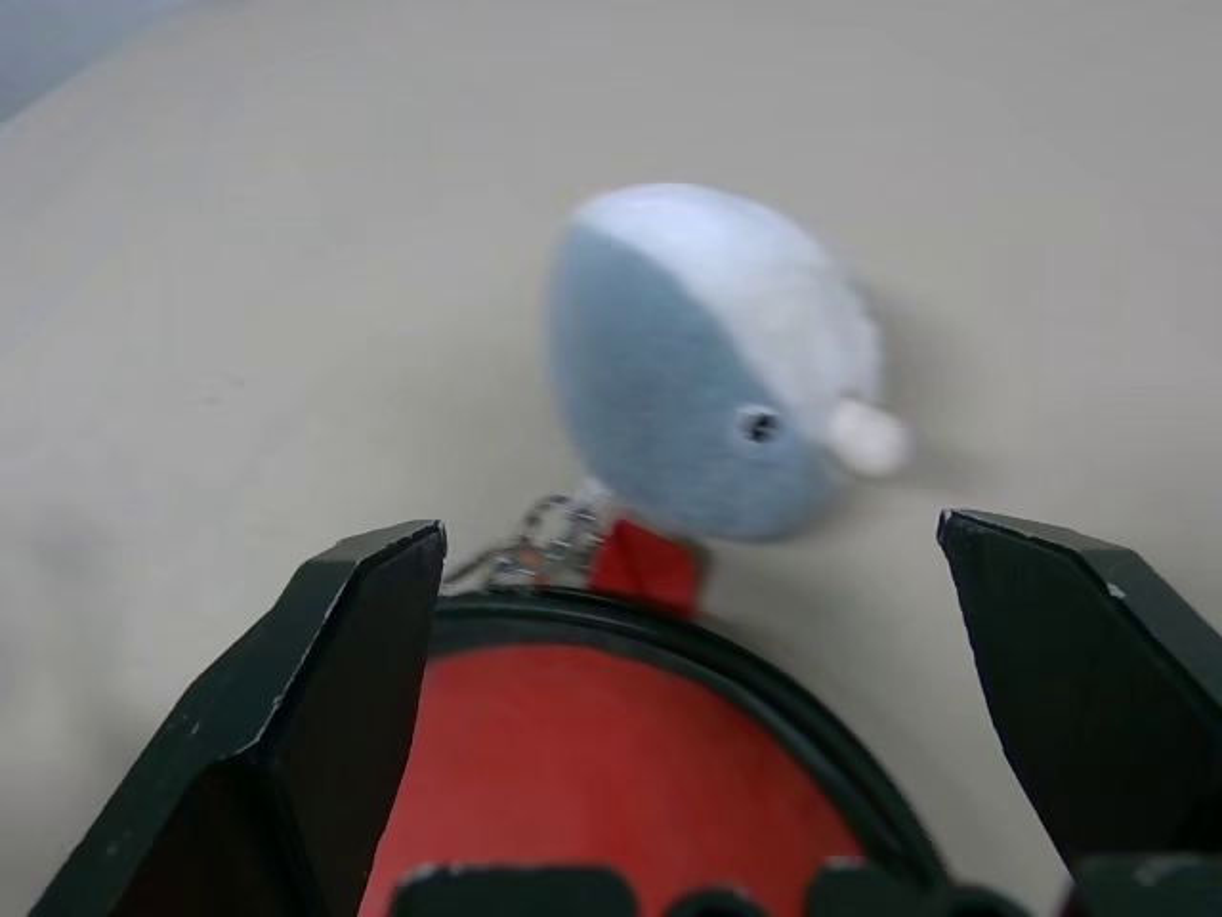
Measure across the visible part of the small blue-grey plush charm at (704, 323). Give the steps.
Actual span ~ 7.8 cm
Endpoints: (664, 187), (767, 537)
Span in the image = sqrt((767 - 664)**2 + (537 - 187)**2) = 365 px
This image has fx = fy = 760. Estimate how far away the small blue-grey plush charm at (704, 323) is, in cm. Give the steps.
Depth = focal length * actual span / span in the image = 760 * 7.8 / 365 = 16.2 cm
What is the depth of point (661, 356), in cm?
15.4
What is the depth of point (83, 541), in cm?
24.2
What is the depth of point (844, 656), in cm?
16.0
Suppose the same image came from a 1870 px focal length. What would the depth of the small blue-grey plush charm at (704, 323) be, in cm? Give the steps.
Depth = focal length * actual span / span in the image = 1870 * 7.8 / 365 = 40.0 cm
